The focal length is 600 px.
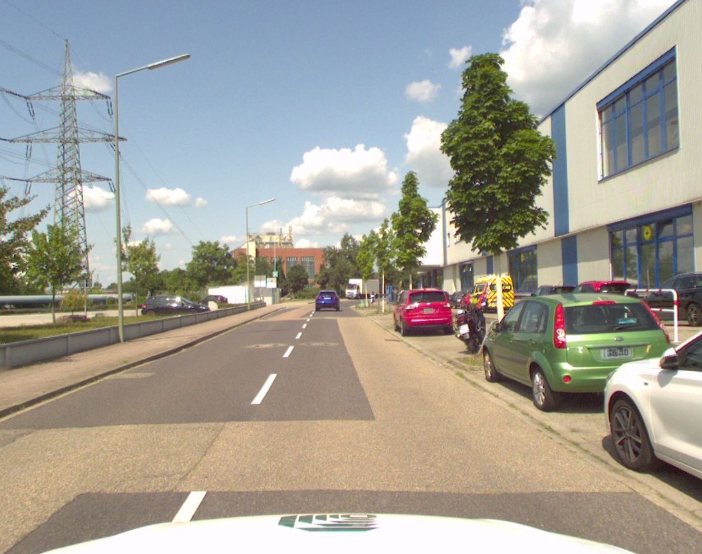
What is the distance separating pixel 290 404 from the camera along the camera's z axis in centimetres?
815

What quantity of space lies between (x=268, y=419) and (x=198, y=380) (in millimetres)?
4000

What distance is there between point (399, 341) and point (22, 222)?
40.6 feet

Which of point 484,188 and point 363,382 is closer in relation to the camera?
point 363,382

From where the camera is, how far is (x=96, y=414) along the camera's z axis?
777 centimetres

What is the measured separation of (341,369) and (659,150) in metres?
16.9

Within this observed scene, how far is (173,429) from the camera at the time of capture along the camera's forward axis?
683 centimetres

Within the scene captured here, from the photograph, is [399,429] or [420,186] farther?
[420,186]

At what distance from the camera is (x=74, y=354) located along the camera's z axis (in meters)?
15.2

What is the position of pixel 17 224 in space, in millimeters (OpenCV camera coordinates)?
(-9805, -1508, 17103)

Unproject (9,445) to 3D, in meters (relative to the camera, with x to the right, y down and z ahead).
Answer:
(-3.70, 1.80, 6.28)

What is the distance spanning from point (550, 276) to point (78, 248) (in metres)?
24.4

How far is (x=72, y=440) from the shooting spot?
639 cm

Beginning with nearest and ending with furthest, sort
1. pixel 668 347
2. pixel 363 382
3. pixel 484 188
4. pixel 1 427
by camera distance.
pixel 668 347 → pixel 1 427 → pixel 363 382 → pixel 484 188

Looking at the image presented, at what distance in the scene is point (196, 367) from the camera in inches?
508

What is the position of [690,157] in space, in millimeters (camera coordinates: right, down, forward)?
(10855, -3766, 20088)

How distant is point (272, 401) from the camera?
8496 millimetres

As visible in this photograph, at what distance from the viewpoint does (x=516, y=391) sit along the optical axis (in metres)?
9.38

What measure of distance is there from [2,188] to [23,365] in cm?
512

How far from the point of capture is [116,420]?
7.40 m

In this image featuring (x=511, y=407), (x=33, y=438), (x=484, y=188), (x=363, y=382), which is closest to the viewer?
(x=33, y=438)

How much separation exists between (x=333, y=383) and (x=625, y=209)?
61.0 ft

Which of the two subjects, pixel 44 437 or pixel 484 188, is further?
pixel 484 188
